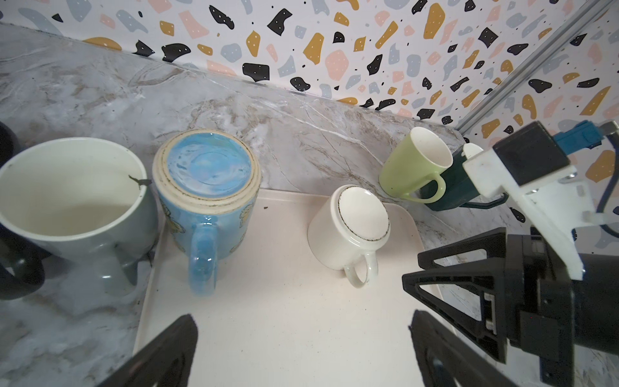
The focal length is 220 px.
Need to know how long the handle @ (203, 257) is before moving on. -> 56 mm
